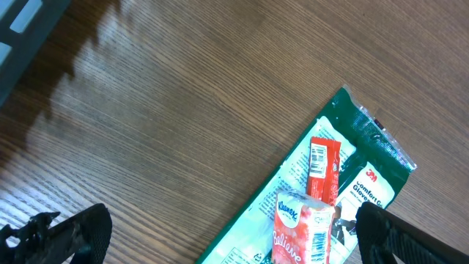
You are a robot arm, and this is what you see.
If this photo were mirrored horizontally, on which side of the gripper would the red packet at [325, 160] appear, left or right?
Answer:
Left
Suppose the image is mirrored top-to-bottom; is the package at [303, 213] then positioned higher in it than the red packet at [325, 160]?
Answer:
Yes
Viewing the camera frame correctly, on which side of the gripper is the package, right or left?
Answer:
Right
Is 'go left' good advice for getting the gripper to the red packet at [325, 160], judging by the camera view?
Answer:
No
